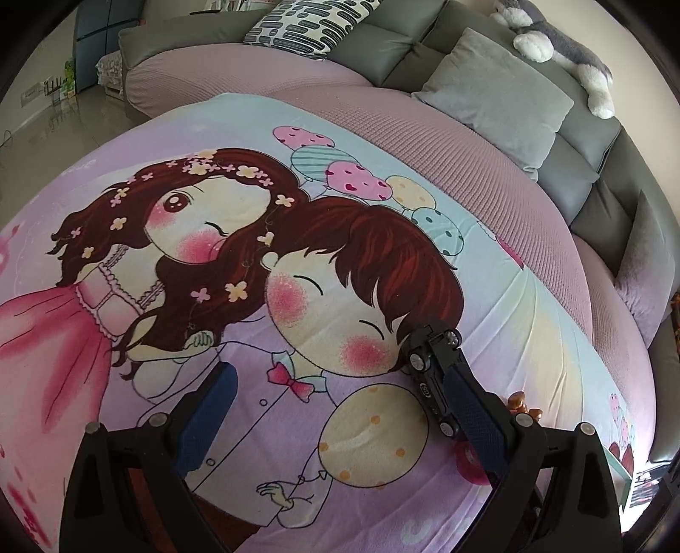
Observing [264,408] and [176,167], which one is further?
[176,167]

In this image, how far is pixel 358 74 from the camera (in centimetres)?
65.5

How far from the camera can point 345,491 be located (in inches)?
4.25

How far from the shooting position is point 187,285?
13.3 centimetres

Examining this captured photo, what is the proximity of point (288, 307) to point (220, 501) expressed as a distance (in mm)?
115

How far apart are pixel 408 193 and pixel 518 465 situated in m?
0.24

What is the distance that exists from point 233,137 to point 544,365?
0.37m

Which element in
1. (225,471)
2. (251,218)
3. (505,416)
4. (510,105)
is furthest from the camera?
(510,105)

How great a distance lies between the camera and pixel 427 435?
0.14 meters

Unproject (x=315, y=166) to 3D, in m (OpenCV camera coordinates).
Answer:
(-0.021, -0.113, 0.215)

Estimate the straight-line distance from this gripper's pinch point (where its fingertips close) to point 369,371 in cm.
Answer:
2.5

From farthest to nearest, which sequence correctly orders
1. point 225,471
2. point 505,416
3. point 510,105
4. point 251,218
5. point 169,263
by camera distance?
point 510,105, point 251,218, point 169,263, point 225,471, point 505,416

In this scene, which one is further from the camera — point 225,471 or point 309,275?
point 309,275

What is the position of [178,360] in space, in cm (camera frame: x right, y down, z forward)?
(-8.4, 3.5, 11.6)

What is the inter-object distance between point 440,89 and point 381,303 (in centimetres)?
66.4

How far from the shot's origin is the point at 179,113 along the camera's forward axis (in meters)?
0.22

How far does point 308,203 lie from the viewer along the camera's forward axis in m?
0.19

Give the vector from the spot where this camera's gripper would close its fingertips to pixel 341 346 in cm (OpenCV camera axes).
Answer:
(0.2, -0.5, 1.5)

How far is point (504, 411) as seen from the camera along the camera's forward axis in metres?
0.07

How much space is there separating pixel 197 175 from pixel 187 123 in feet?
0.38

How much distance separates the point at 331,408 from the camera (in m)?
0.13

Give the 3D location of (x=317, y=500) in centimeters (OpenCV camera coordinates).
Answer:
(-1.1, 10.5, 10.1)

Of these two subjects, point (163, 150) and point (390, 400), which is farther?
point (163, 150)

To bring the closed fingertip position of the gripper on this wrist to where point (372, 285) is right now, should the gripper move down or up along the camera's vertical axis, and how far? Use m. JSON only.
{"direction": "up", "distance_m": 0.040}

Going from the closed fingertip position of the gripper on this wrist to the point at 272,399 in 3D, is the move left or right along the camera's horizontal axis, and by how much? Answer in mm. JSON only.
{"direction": "left", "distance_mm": 34}

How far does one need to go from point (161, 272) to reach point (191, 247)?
25 millimetres

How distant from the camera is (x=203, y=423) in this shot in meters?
0.07
